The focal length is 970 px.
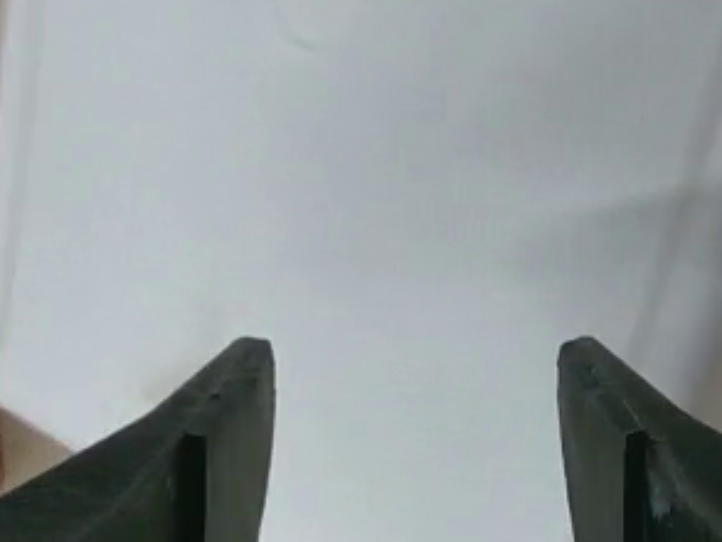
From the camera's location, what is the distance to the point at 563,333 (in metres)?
0.180

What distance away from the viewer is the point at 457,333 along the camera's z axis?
0.192m

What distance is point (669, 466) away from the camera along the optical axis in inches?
3.57

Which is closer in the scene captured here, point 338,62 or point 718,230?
point 718,230

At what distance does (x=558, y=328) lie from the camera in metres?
0.180

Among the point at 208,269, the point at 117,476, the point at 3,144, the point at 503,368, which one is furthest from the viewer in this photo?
the point at 3,144

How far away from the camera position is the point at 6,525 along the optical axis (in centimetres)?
8.1

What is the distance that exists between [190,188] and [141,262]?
0.025 metres

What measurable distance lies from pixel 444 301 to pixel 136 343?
8.7cm

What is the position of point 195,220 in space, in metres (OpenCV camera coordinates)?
(-0.037, -0.012, 0.223)

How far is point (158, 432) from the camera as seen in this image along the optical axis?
105 millimetres

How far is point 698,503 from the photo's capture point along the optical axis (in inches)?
3.22

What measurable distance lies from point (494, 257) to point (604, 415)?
8.0 cm

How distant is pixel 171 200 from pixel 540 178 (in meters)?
0.092

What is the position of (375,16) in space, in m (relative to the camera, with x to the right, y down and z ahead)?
(0.003, -0.050, 0.189)

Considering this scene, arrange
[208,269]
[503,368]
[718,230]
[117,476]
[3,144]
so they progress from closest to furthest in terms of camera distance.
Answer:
[117,476], [718,230], [503,368], [208,269], [3,144]

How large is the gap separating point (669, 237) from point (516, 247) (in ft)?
0.094

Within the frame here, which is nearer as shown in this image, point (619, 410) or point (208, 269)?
point (619, 410)

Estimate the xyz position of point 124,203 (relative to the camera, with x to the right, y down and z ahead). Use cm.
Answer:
(-5.6, -1.6, 23.5)

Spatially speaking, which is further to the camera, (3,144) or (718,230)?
(3,144)

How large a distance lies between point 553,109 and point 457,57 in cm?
2.2

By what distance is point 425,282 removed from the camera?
194 millimetres

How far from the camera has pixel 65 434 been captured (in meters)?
0.262
